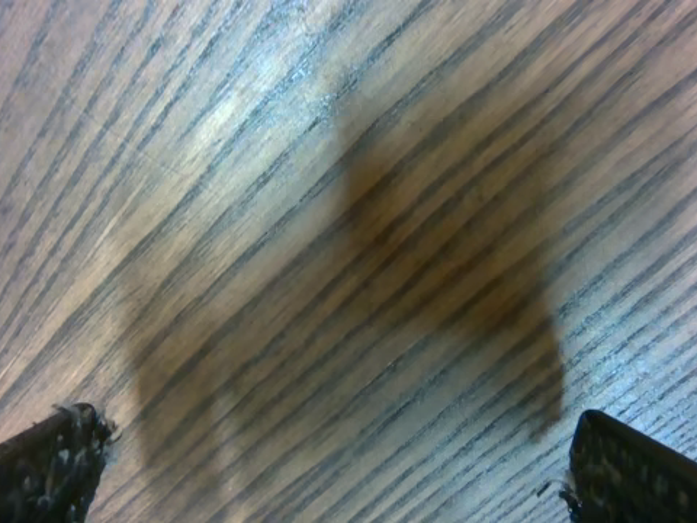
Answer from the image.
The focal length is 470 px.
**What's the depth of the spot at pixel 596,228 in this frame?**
92 mm

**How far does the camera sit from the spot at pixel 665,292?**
94 mm

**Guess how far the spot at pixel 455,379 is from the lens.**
104 mm

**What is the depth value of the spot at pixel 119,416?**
115 mm

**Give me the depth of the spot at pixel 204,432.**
114 mm

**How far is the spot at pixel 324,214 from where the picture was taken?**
96 mm

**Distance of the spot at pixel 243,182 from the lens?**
96 mm

